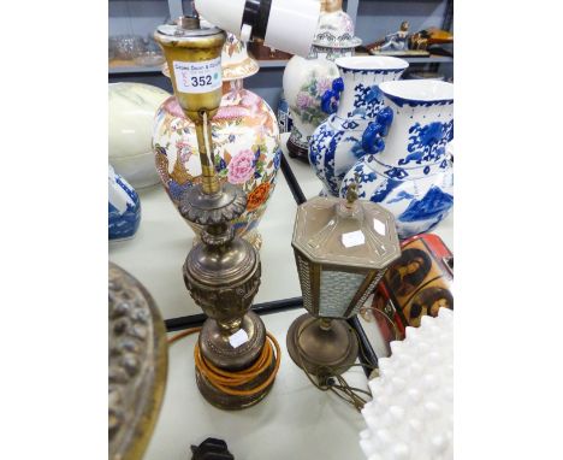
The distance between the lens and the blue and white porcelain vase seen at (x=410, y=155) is 89.6 cm.
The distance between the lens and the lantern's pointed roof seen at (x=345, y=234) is 67.7 cm.
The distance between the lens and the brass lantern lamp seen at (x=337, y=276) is 68.6 cm.
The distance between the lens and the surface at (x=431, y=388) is 57.8 cm.
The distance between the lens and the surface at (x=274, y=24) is 57.6 cm.
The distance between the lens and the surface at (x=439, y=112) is 83.6 cm.
